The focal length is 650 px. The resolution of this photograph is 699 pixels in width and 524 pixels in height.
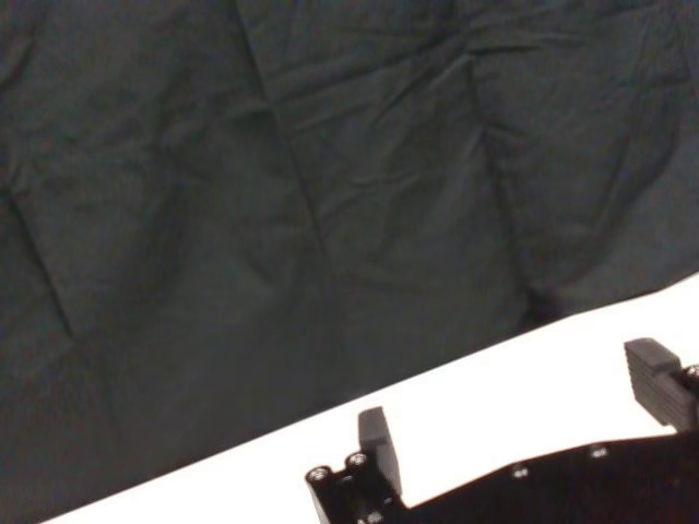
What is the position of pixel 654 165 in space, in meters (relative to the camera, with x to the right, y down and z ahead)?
(0.258, -0.095, 0.576)

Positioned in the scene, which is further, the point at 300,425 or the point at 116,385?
the point at 300,425

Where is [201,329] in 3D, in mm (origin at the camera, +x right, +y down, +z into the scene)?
(-125, 44, 529)

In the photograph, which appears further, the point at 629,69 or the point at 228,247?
the point at 629,69

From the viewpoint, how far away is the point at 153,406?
53.6 cm

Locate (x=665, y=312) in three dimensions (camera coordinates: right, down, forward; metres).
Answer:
(0.256, 0.032, 0.550)

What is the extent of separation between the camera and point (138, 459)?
0.546 m

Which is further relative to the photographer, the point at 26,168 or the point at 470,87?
the point at 470,87

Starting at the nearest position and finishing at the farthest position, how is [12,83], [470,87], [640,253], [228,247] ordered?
1. [12,83]
2. [228,247]
3. [470,87]
4. [640,253]

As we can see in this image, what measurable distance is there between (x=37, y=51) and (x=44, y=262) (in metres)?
0.147

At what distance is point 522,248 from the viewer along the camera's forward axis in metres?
0.604

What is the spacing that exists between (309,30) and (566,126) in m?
0.231

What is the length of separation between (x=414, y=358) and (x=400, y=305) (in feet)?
0.175

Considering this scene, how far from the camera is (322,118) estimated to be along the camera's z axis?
50.7 centimetres

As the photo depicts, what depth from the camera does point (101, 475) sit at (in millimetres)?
541

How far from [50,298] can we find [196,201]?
0.128 metres

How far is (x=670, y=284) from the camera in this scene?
0.597 metres

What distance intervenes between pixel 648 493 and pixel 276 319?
43.5 centimetres

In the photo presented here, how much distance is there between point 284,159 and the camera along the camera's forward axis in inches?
19.96

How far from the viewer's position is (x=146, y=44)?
464 mm

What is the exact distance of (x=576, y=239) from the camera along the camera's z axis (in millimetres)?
591

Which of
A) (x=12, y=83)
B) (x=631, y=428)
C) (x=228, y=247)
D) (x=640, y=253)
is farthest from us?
(x=640, y=253)

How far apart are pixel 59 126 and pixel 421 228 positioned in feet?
0.939
